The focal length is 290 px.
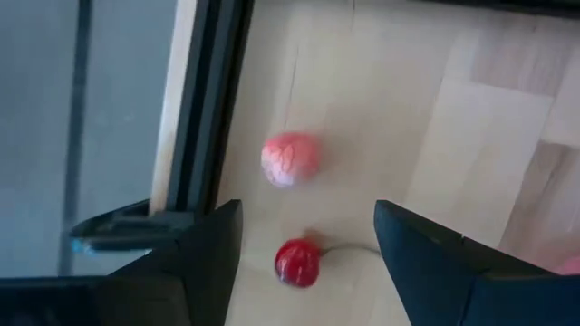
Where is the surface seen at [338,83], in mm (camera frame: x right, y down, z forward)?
(24, -39, 145)

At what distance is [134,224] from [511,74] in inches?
7.63

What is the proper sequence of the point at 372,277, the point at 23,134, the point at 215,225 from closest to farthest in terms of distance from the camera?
the point at 215,225
the point at 372,277
the point at 23,134

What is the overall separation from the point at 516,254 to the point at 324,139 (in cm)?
10.1

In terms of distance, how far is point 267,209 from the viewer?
0.543ft

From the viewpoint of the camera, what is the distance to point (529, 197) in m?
0.127

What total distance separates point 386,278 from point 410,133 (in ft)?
0.244

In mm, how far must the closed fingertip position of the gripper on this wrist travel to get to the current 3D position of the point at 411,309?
42

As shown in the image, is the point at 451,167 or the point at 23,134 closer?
the point at 451,167

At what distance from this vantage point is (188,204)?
15.4 centimetres

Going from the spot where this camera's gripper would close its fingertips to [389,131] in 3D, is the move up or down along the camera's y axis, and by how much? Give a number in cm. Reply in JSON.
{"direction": "up", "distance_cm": 3.3}

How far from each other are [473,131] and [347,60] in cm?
6.6

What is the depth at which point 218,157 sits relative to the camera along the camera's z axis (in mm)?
159

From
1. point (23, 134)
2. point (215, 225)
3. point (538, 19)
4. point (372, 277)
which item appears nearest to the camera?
point (215, 225)

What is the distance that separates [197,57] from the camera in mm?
137

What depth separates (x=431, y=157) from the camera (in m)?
0.137

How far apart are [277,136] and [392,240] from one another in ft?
0.279

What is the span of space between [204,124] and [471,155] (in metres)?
0.125

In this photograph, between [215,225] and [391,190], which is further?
[391,190]

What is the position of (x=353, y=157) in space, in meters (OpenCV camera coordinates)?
(0.032, -0.003, 0.148)

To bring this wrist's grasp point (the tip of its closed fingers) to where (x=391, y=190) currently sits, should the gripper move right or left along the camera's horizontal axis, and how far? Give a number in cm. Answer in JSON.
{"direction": "right", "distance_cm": 3.9}

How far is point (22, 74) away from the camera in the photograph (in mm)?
448

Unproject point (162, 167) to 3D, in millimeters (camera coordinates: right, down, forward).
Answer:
(-65, 2, 150)

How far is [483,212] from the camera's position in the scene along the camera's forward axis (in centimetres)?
13.4

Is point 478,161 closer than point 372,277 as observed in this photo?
Yes

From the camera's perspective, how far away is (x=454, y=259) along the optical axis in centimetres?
6.6

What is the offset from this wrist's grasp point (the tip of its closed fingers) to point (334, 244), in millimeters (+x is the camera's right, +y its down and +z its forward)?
(13, 25, 47)
